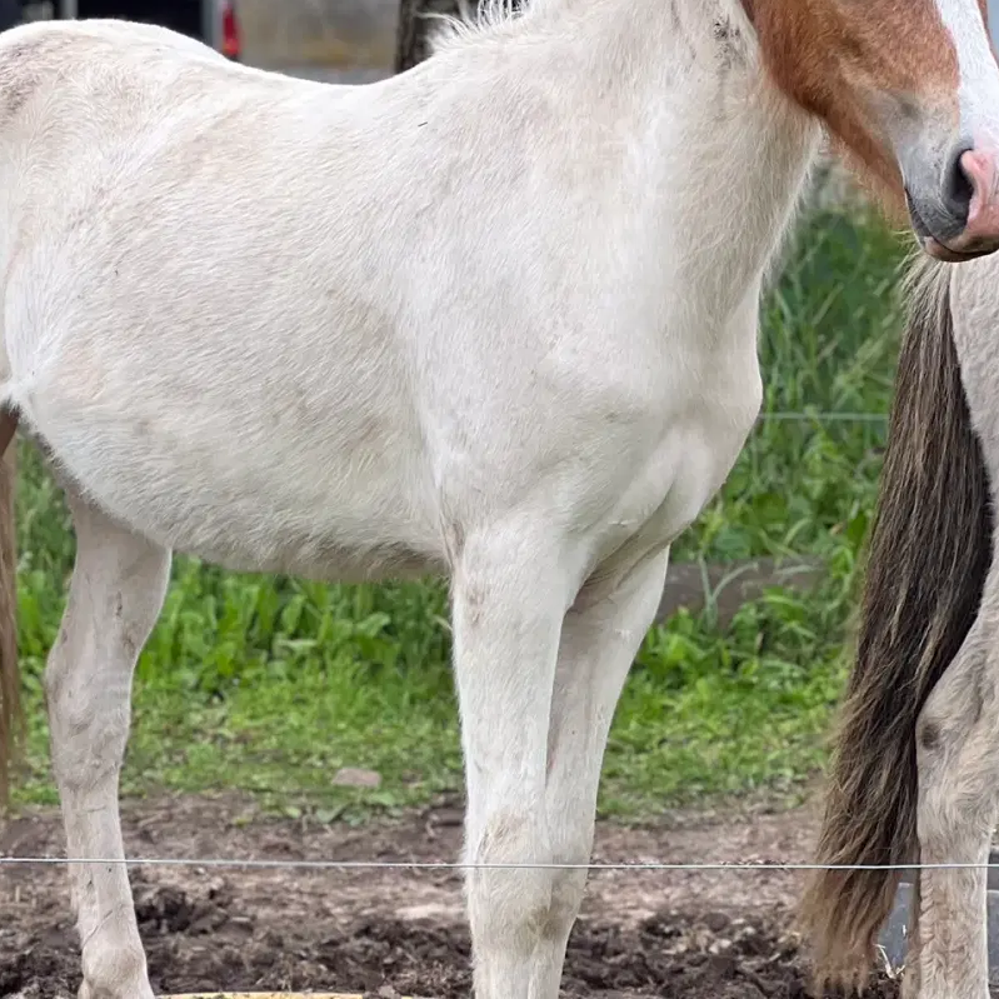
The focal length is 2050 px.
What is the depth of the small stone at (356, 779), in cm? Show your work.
Edges: (333, 776), (381, 780)
Real span ≈ 12.1 cm
Span in pixels = sqrt((381 - 333)^2 + (780 - 776)^2) = 48 px
Depth = focal length * real span / span in pixels = 2050 * 12.1 / 48 = 516.8 cm
